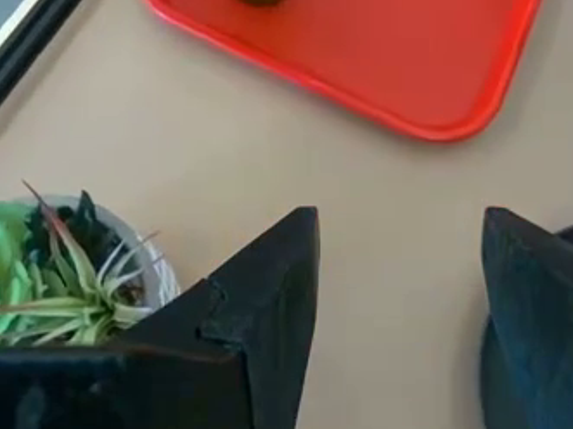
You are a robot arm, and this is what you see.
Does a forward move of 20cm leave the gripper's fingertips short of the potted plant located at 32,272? No.
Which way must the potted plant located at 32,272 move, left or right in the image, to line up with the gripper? Right.
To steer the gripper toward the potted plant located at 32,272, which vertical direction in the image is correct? Down.
